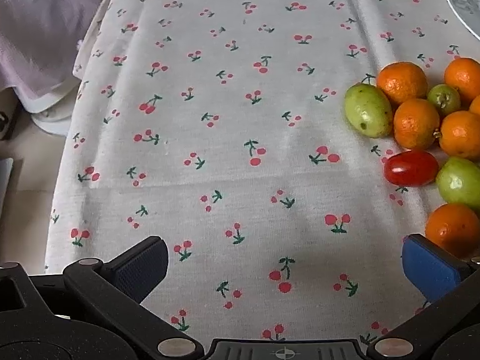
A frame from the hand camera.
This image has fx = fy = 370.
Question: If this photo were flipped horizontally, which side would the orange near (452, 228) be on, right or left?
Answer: Left.

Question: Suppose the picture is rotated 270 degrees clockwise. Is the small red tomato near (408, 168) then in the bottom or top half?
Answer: Top.

